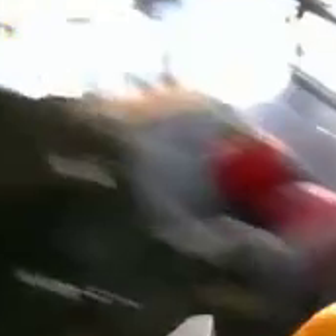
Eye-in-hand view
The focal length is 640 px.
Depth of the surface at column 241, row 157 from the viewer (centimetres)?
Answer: 52.1
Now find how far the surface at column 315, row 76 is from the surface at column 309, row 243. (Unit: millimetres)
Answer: 2773
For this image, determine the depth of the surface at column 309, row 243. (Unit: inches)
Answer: 15.5
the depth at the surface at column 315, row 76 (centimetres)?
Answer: 305.1
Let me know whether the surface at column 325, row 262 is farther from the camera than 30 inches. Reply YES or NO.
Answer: NO.
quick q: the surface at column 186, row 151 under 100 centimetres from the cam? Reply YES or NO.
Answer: YES.
